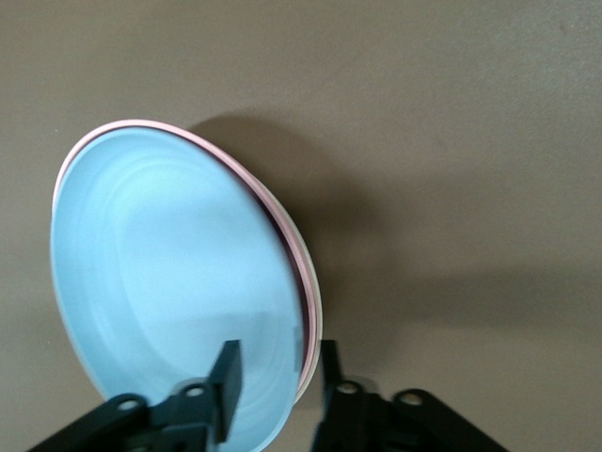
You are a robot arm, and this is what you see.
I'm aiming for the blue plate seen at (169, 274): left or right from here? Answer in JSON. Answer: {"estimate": "left"}
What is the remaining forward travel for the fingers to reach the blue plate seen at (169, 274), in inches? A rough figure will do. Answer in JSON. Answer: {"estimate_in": 3}
